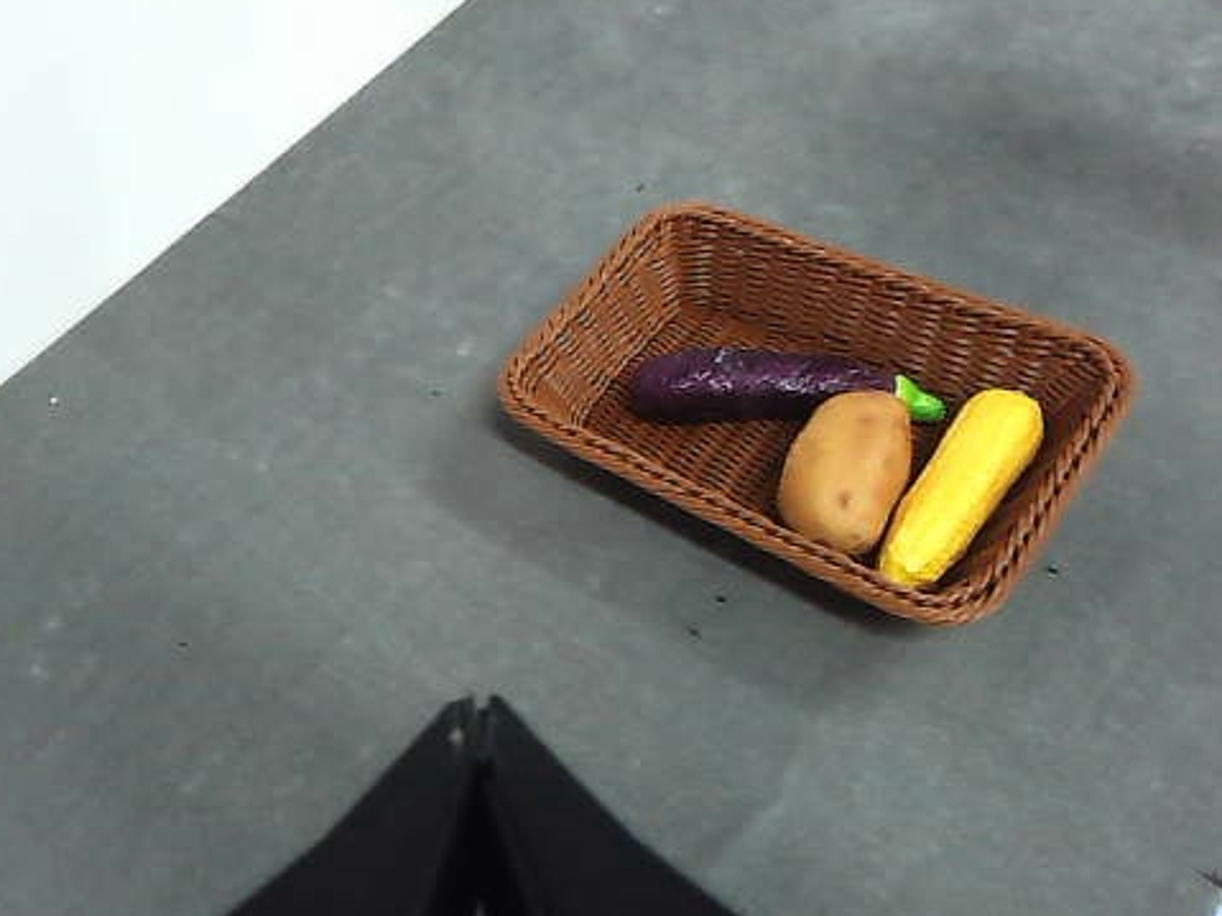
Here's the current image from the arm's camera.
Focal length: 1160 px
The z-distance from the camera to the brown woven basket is 73 cm.
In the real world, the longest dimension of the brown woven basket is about 29 cm.
